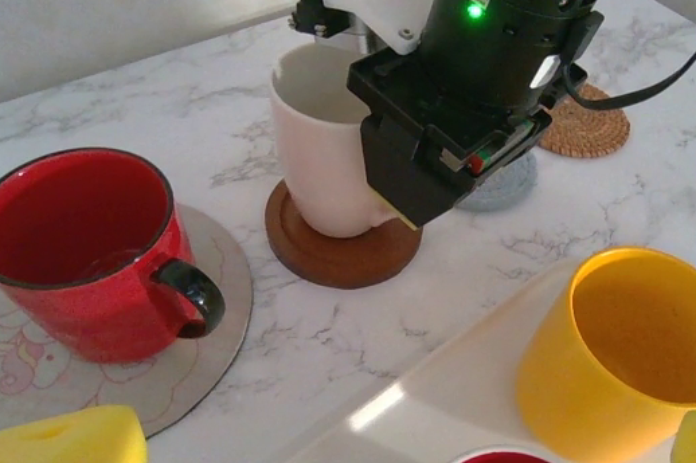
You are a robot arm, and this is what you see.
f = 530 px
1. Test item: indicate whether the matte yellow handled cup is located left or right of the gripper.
right
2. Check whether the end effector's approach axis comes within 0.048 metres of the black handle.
no
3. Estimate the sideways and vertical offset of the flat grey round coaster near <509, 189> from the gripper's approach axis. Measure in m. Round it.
0.07 metres to the right and 0.07 metres down
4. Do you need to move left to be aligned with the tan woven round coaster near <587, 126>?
no
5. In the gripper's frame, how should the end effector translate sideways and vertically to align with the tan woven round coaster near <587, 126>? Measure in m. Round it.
0.15 metres to the right and 0.04 metres down
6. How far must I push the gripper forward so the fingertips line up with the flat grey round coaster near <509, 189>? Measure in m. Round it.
~0.31 metres
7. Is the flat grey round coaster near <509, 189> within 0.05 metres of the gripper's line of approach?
no
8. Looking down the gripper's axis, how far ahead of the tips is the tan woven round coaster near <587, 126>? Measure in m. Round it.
~0.39 metres
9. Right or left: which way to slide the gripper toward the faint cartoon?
left
